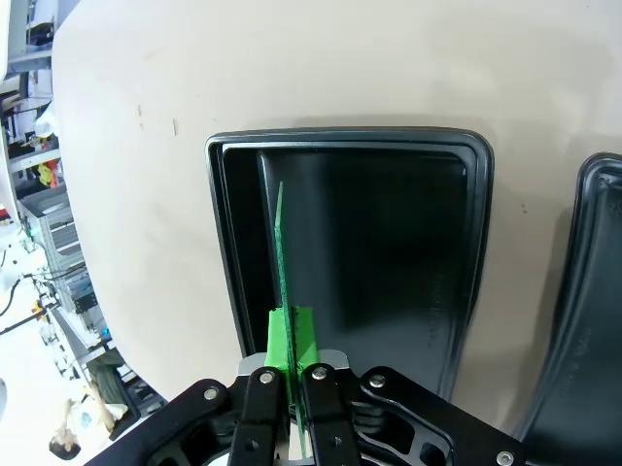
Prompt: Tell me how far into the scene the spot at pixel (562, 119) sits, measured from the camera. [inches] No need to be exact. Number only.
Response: 4

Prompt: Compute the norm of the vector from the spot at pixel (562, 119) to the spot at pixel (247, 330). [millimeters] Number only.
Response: 203

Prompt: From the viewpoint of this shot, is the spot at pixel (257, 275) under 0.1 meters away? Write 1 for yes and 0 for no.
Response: 0

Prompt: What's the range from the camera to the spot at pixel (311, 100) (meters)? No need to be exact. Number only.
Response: 0.17

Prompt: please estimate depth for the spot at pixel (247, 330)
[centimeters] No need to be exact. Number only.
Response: 21

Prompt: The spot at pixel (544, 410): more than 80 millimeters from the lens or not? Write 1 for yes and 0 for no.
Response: 1

